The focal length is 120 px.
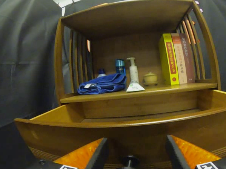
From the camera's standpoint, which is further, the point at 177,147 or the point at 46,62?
the point at 46,62

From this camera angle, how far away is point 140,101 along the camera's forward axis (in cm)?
45.8

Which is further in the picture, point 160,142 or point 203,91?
point 203,91

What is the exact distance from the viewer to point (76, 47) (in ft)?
1.955

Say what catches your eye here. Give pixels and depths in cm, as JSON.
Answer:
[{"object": "blue cup", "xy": [120, 66], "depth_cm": 65.9}, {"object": "folded blue cloth", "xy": [103, 84], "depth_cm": 47.8}, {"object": "small lidded pot", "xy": [150, 78], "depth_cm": 58.6}, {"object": "countertop", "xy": [186, 87], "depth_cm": 32.9}, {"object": "white pump bottle", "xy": [133, 77], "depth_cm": 64.6}]

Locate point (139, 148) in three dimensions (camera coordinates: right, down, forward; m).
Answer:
(0.033, 0.104, 0.149)

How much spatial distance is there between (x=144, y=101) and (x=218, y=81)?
279 mm

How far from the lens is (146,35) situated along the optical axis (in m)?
0.645

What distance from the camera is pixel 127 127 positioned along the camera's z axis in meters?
0.151

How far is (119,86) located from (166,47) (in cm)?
26.6

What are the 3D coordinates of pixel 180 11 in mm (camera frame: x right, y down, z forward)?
(268, -381, 389)

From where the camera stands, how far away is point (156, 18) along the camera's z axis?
0.483 metres

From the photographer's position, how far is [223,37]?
82.0 centimetres

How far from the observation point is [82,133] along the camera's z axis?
0.168 metres

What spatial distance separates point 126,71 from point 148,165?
1.928 ft

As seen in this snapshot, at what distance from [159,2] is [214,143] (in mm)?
529

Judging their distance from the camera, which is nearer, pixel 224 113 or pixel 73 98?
pixel 224 113

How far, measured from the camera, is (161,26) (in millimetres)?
564
